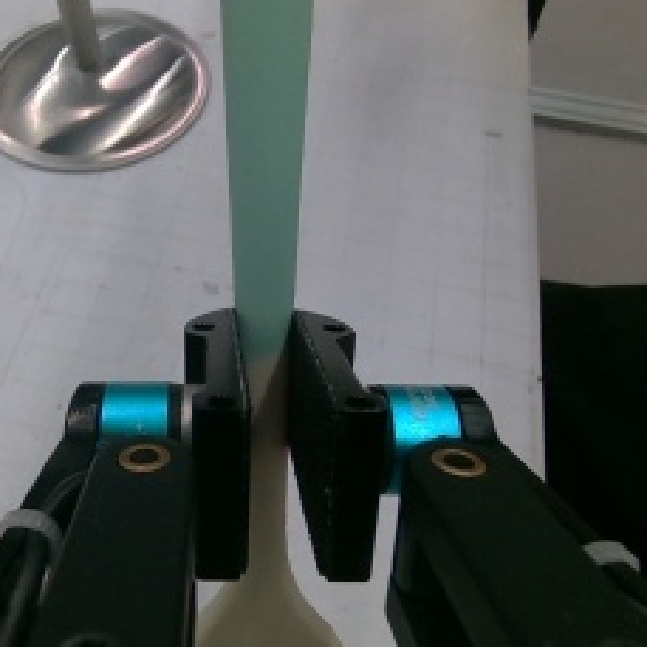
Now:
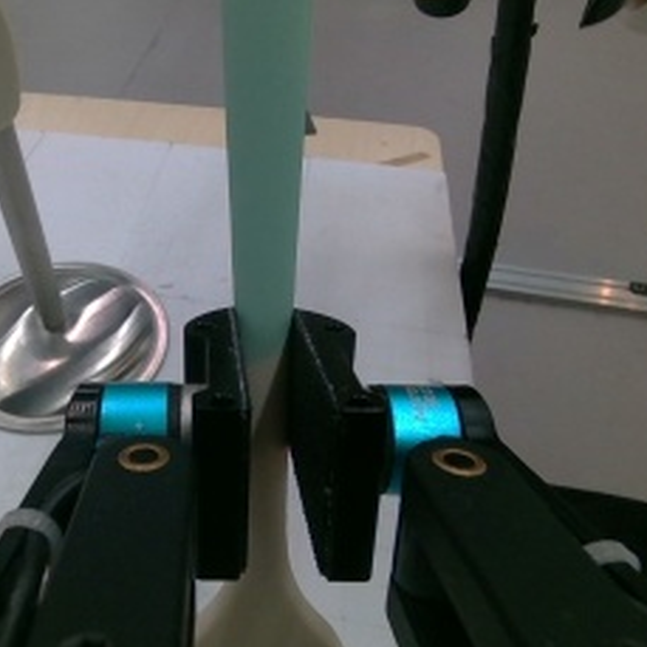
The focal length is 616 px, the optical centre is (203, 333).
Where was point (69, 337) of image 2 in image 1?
[105, 85]
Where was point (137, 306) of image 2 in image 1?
[178, 59]
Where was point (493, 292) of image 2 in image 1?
[543, 120]
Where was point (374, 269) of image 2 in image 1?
[435, 23]
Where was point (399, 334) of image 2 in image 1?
[458, 88]
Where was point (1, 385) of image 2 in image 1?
[37, 129]
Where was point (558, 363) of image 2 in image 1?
[603, 196]
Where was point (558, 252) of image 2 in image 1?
[621, 78]
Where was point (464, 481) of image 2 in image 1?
on the gripper
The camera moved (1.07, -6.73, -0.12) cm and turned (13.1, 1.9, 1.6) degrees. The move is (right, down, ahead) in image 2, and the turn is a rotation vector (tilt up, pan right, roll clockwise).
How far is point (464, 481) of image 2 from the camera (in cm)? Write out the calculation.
Match in image 1: it moves with the camera, so can't triangulate
Depth by eye ~ 6.5 cm
